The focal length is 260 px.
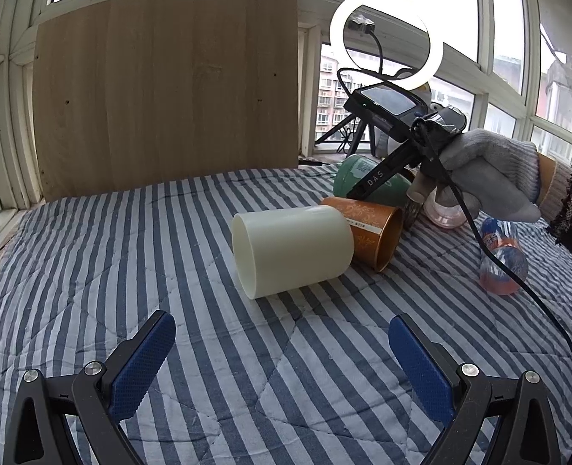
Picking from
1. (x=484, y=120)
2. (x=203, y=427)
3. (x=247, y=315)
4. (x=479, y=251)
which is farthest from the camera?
(x=484, y=120)

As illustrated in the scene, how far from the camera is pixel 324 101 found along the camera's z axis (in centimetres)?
61.6

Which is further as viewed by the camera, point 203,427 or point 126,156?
point 126,156

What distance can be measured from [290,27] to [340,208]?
0.43 meters

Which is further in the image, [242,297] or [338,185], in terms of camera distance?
[338,185]

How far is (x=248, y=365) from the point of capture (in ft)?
0.56

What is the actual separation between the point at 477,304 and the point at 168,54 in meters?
0.60

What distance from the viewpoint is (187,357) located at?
170 millimetres

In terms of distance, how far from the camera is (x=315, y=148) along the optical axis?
674mm

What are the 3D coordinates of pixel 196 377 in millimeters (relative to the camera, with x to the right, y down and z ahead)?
(-64, 104, 157)

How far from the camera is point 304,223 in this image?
21.6cm

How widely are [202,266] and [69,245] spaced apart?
0.682 feet

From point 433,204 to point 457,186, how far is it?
0.14 m

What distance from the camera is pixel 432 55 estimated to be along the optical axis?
15.96 inches

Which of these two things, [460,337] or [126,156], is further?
[126,156]

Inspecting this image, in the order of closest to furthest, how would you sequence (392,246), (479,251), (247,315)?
1. (247,315)
2. (392,246)
3. (479,251)

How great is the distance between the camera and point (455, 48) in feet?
2.23

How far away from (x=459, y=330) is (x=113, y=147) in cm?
58.0

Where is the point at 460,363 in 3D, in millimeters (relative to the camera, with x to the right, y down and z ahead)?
(151, 111, 165)

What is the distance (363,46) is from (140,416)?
2.442 feet

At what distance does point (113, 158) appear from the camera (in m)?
0.40

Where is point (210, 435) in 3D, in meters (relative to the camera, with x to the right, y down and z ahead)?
(-0.047, 0.127, 0.122)

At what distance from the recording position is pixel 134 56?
331 millimetres
